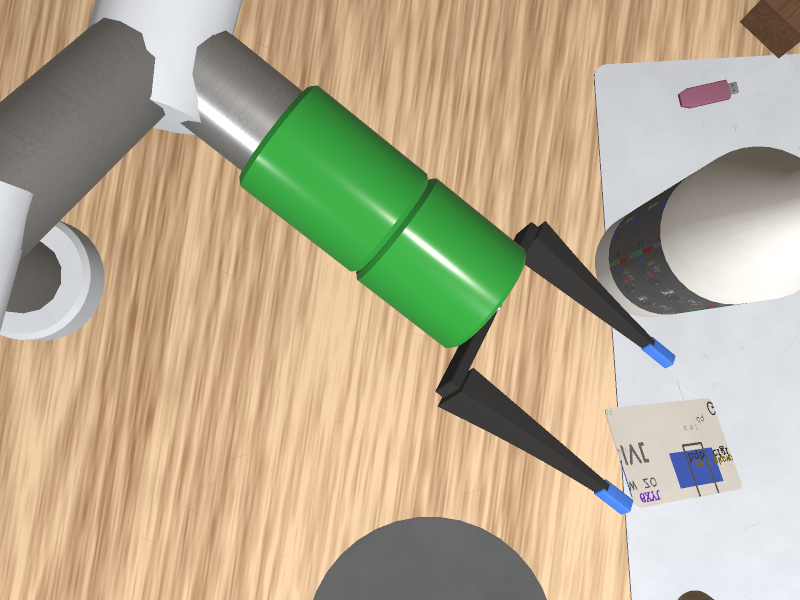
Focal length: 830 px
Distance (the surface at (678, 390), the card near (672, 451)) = 14 centimeters
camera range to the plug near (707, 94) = 60 centimeters
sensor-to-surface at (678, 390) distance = 59 centimeters
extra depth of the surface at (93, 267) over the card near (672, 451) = 11 centimeters
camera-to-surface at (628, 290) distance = 53 centimeters
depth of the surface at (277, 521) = 58 centimeters
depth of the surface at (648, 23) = 61 centimeters
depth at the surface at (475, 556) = 57 centimeters
